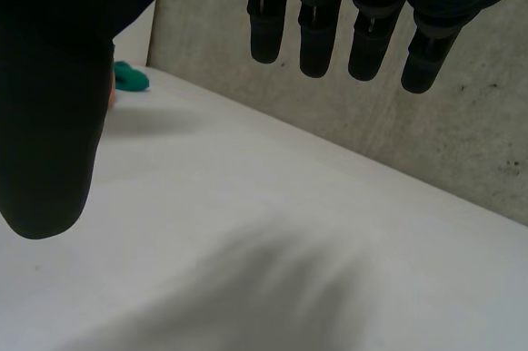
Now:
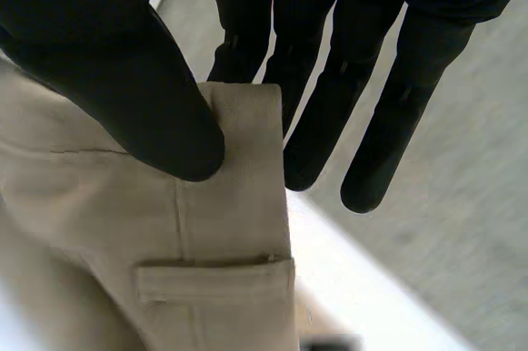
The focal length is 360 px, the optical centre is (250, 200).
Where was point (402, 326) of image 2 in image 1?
out of view
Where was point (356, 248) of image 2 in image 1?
[454, 198]
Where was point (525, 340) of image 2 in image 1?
out of view
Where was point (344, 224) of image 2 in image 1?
[429, 175]
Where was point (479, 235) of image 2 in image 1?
out of view
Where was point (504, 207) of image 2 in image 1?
out of view
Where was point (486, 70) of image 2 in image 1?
out of view
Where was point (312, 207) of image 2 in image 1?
[384, 167]
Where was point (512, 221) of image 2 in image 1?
out of view
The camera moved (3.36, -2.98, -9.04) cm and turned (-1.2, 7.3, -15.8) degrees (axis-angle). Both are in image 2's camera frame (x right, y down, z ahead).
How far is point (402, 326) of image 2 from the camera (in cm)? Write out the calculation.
In image 1: out of view, so can't triangulate
Estimated depth ≈ 52.8 cm
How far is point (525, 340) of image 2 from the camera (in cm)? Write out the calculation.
In image 1: out of view, so can't triangulate
Estimated depth ≈ 58.1 cm
